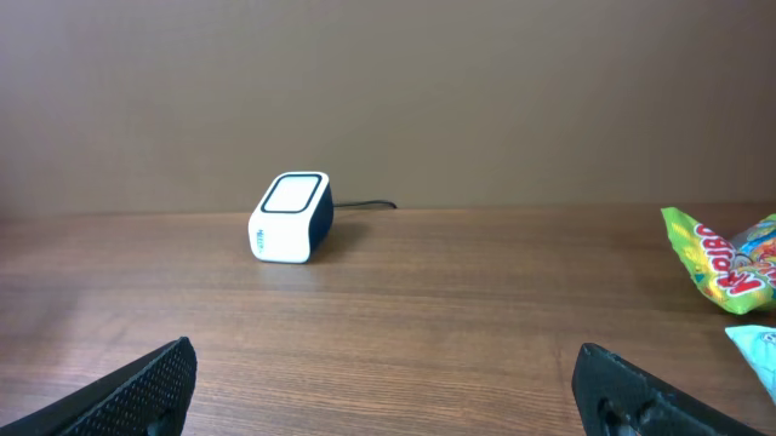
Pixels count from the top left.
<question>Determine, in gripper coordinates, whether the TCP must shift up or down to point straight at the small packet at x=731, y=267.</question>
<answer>down</answer>
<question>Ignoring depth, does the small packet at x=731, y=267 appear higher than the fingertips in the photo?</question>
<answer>yes</answer>
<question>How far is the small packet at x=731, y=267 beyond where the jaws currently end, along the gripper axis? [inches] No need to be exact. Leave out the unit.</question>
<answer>9</answer>
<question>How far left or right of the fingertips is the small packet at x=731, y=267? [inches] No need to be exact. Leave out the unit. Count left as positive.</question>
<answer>-12</answer>
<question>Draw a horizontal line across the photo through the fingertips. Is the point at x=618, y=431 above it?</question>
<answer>no</answer>
